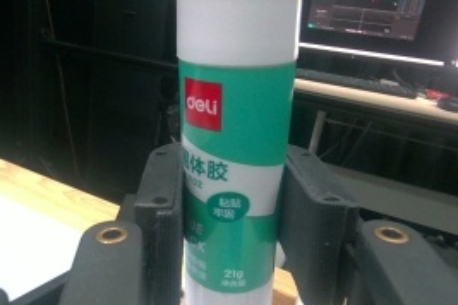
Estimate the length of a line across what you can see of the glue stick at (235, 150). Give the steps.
Real span ≈ 2.4 cm
Opposite edges: (182, 150), (285, 150)
Span in pixels = 285 − 182 = 103 px
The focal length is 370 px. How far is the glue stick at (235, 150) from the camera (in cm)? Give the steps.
Depth = focal length × real span / span in pixels = 370 × 2.4 / 103 = 8.6 cm
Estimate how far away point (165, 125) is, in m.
1.802
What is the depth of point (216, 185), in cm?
8.5
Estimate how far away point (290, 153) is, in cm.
9.6
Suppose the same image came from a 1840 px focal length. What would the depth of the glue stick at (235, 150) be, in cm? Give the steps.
Depth = focal length × real span / span in pixels = 1840 × 2.4 / 103 = 42.9 cm
